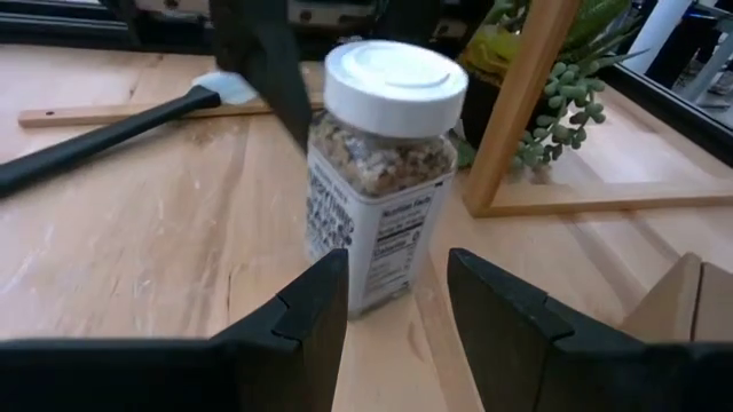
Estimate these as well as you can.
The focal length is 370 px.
In a depth map where nearer surfaces are rendered brighter, which of the potted plant or the white cap at (395, 85) would appear brighter?
the white cap

Which answer, left or right, is the mistaken side of the gripper where the potted plant sits in the camera view?
left

Moving the potted plant and the white cap at (395, 85) only sideways so that one eclipses the other as seen from the camera, which does the eclipsing, the white cap at (395, 85) or the potted plant?
the white cap

Seen through the back of a slide of this image, which side holds the potted plant, left or right?
left

